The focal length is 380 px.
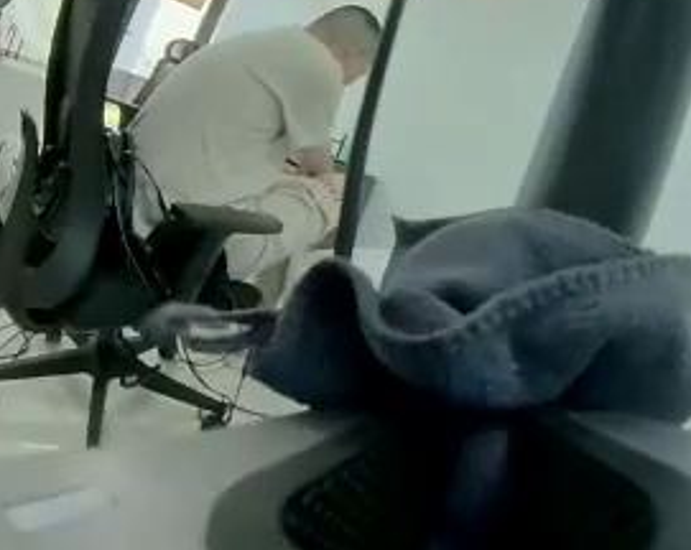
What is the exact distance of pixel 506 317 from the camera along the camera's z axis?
0.078 m

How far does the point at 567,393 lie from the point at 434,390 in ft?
0.111

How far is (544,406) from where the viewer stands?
0.084 meters

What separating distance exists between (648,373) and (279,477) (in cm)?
8.5

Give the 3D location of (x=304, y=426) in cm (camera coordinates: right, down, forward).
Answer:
(-1.0, 3.3, 8.9)

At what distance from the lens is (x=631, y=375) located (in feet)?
0.256

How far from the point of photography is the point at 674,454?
2.09 inches

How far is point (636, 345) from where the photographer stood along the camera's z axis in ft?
0.242

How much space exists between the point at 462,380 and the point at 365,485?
0.030 m

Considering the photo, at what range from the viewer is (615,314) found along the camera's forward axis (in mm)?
72

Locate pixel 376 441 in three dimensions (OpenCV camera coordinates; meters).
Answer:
(0.005, 0.035, 0.082)

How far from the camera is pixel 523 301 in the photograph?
0.077m

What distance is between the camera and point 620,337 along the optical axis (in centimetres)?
7.3

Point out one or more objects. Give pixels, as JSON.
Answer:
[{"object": "bunched blue cloth", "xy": [511, 296]}]

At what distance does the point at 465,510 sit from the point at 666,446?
5.5 centimetres
